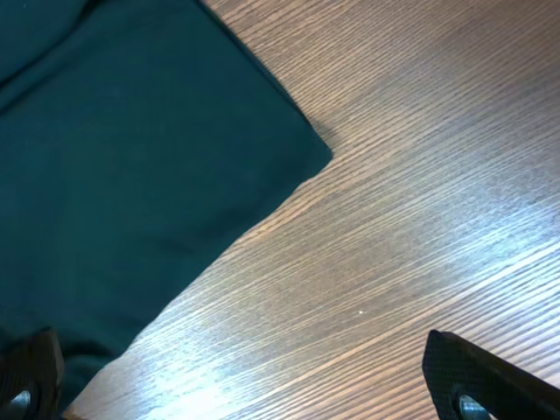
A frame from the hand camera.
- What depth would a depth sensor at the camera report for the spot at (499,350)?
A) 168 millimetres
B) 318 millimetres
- B
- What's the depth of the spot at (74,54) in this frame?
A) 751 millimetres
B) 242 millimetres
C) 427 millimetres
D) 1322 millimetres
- B
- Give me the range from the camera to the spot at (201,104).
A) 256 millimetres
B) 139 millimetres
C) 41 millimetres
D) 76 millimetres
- A
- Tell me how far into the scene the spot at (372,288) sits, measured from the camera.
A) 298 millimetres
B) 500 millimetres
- A
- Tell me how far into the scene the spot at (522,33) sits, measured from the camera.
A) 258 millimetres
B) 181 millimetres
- A
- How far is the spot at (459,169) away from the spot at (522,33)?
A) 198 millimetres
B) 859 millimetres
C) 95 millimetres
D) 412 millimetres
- C
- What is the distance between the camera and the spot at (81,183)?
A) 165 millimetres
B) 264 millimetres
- B
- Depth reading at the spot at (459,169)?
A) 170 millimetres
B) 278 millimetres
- B
